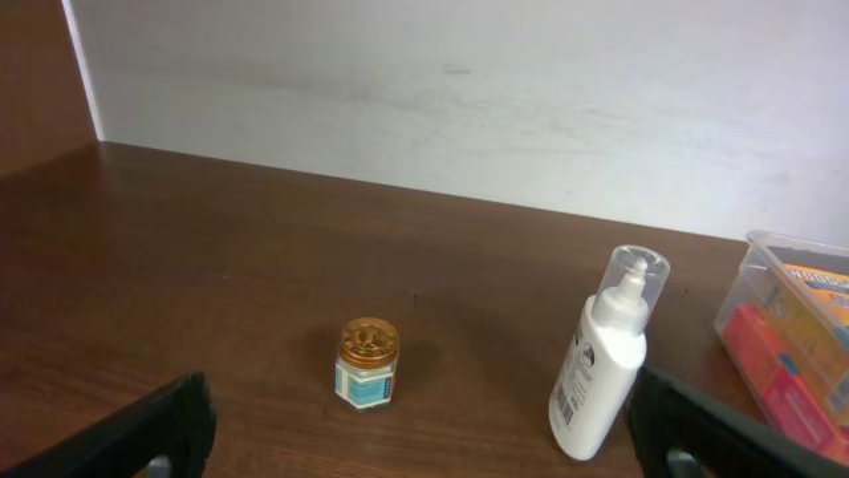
The longest measurement of the small jar is around 6.0 cm.
Looking at the bottle at <605, 356> and the small jar, the one further back is the small jar.
The true width of the small jar is 3.8 cm.
